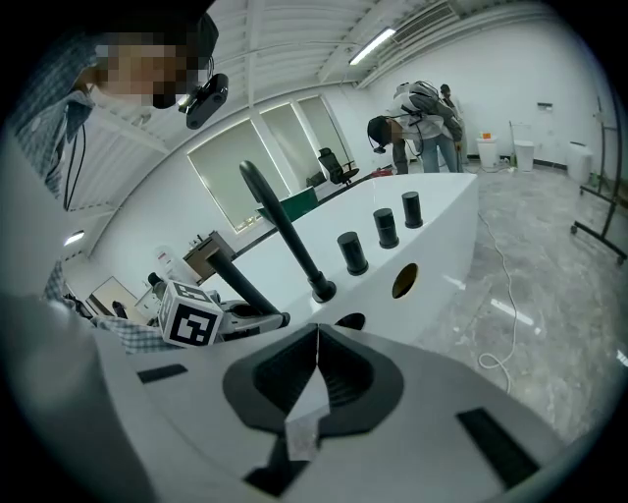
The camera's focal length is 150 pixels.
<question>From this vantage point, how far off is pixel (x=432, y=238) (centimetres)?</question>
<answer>around 35.3 centimetres</answer>
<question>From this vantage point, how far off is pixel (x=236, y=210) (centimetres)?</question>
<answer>around 303.2 centimetres</answer>
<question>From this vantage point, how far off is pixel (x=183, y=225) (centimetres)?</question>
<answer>around 254.3 centimetres</answer>
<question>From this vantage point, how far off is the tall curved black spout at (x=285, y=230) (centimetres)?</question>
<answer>around 23.3 centimetres</answer>
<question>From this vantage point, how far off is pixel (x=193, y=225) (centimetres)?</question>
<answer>around 265.4 centimetres</answer>
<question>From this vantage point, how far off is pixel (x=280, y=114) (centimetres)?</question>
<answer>around 264.1 centimetres</answer>
